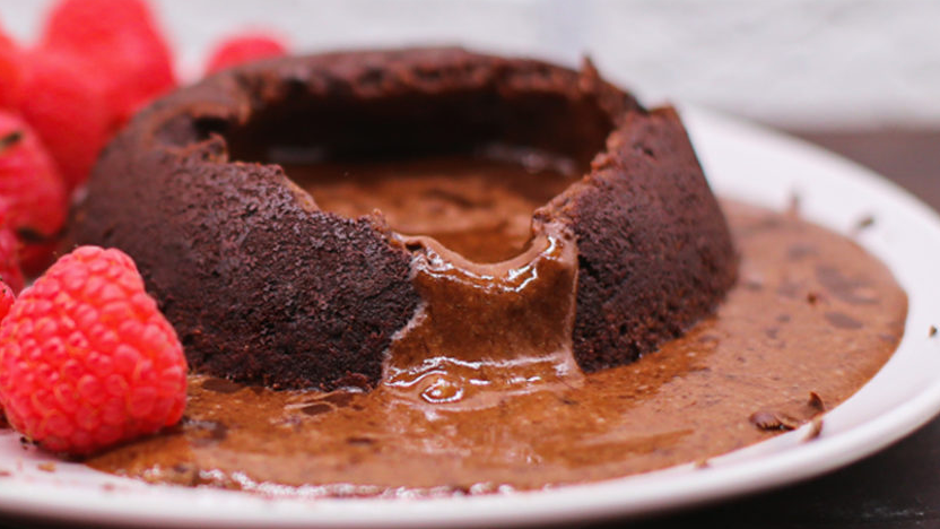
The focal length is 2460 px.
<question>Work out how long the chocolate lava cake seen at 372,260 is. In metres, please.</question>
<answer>Roughly 0.085 m.</answer>
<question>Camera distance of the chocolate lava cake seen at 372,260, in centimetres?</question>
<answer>The camera is 30.9 cm from the chocolate lava cake seen at 372,260.</answer>
